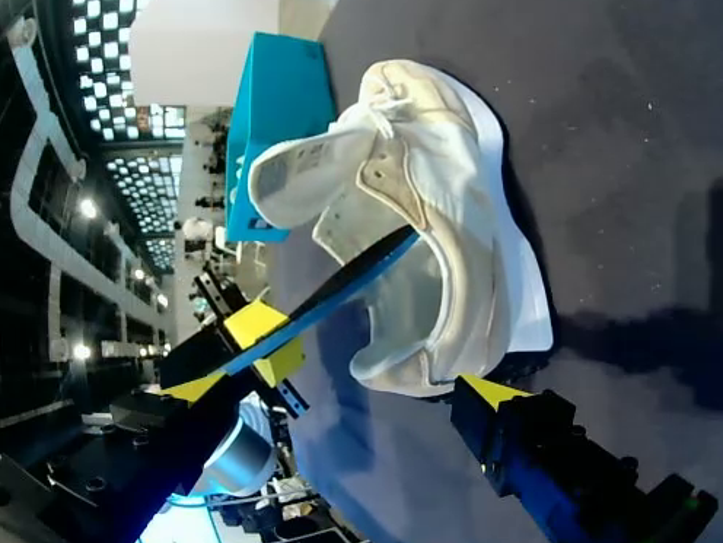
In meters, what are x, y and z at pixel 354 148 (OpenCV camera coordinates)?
(-0.003, -0.070, 0.164)

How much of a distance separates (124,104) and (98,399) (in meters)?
6.654

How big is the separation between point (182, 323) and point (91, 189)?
4140 mm

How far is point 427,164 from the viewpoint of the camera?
0.541 ft

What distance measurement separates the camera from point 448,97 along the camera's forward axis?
0.193 metres

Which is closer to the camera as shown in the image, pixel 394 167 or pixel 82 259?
pixel 394 167

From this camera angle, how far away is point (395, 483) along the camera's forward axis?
32.9 cm

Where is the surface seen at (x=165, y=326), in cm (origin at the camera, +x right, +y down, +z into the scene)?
(-484.4, 138.8, 641.8)

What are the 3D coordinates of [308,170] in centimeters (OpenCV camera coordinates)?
(-2.9, -5.6, 16.1)

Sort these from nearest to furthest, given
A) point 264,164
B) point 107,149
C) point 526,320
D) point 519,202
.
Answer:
point 264,164, point 526,320, point 519,202, point 107,149

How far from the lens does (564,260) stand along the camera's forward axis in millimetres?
162

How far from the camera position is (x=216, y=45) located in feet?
12.980

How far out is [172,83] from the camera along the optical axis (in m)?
4.332

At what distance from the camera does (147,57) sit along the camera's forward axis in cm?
352.4

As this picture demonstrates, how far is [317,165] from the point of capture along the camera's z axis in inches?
6.34

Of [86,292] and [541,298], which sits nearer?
[541,298]

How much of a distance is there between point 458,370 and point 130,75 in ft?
23.493

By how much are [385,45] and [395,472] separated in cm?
53.7

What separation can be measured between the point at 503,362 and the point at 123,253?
27.720ft

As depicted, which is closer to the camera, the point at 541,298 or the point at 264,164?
the point at 264,164

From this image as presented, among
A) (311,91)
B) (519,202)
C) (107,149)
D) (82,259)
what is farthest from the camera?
(107,149)

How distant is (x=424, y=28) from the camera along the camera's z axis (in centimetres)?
24.5

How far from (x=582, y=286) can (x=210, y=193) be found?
25.849 ft
